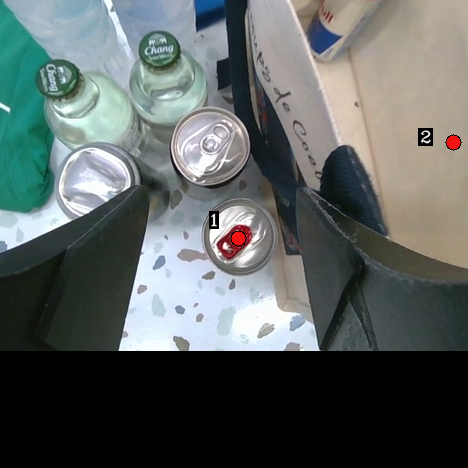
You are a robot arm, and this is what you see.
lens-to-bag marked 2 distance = 27.9 centimeters
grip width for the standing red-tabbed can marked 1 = 5.1 centimeters
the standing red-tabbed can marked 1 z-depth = 24.1 centimeters
